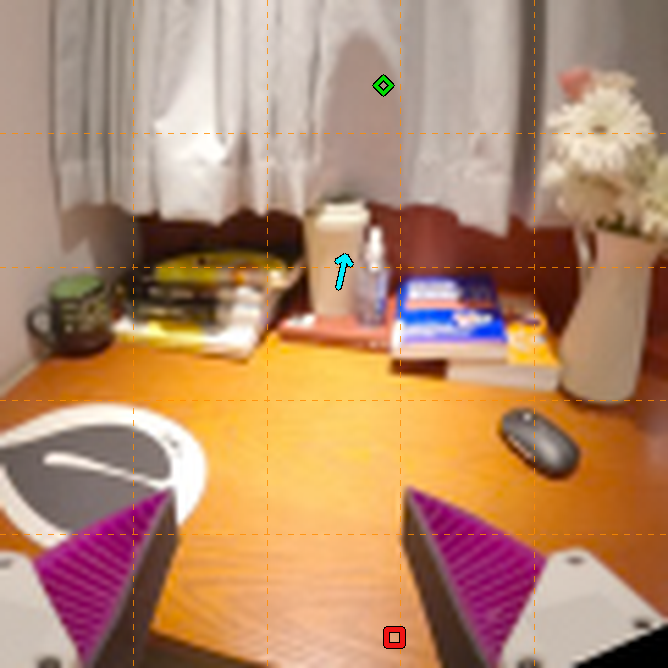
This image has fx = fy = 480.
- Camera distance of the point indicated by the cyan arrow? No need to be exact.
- Somewhere near 65 cm.
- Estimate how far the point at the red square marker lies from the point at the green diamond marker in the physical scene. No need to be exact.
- Somewhere around 58 cm.
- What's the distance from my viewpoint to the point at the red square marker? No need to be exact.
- Close to 31 cm.
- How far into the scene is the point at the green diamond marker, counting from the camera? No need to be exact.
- Estimated at 54 cm.
